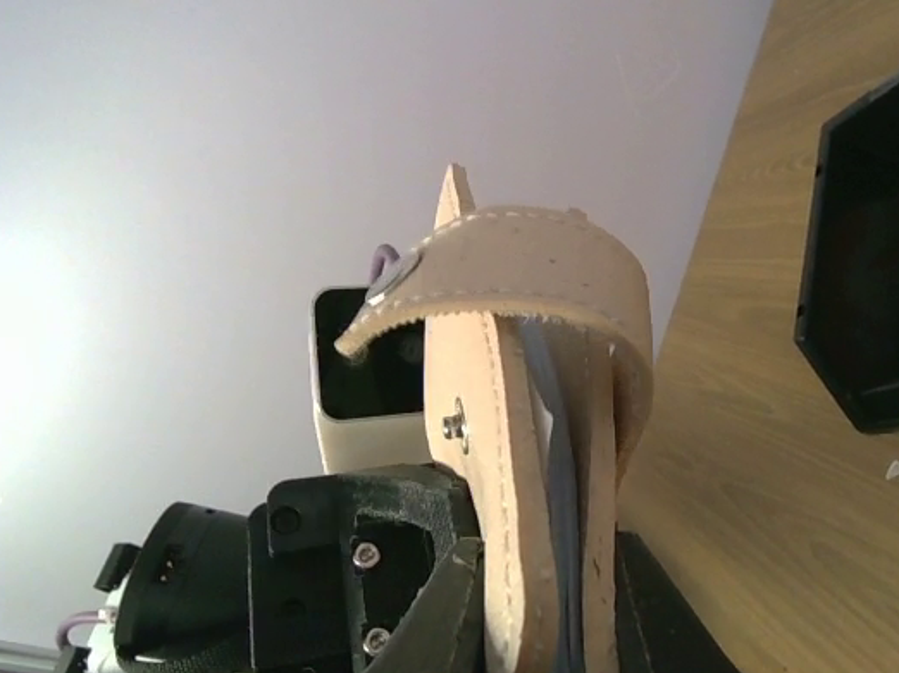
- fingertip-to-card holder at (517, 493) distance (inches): 0.9
